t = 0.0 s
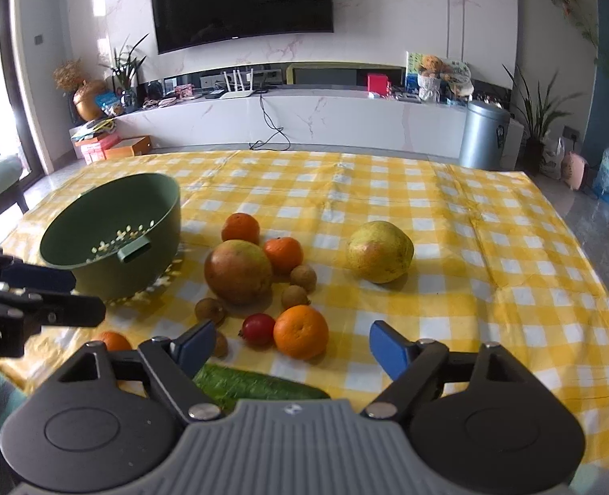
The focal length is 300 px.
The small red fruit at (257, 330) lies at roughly 252 millimetres from the camera.
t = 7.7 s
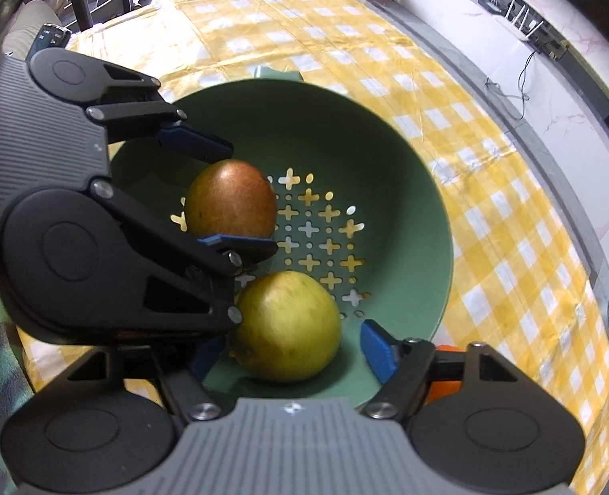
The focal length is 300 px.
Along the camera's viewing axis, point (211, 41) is 298 millimetres out.
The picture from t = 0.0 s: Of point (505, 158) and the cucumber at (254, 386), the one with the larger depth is point (505, 158).
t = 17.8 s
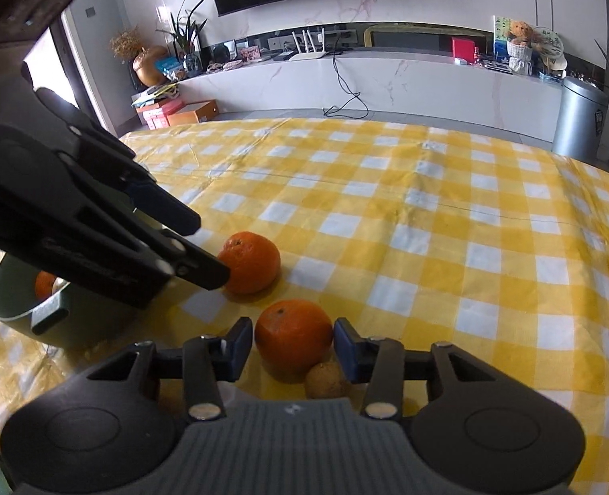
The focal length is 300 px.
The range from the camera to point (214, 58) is 1893 millimetres.
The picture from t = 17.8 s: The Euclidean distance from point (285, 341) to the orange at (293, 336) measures 4 millimetres.
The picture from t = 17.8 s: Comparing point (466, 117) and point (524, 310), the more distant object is point (466, 117).
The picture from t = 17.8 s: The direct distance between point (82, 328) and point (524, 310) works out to 310 millimetres.
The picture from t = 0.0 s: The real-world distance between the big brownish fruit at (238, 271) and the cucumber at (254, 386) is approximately 110 millimetres.
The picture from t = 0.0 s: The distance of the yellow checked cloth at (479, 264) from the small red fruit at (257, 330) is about 273 millimetres.
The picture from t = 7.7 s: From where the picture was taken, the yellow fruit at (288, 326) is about 143 millimetres away.
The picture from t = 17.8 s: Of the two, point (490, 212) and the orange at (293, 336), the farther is point (490, 212).
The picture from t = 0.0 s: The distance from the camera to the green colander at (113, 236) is 387 millimetres.
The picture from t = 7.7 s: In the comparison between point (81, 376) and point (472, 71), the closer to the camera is point (81, 376).
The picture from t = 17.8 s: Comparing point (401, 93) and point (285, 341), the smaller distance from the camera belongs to point (285, 341).
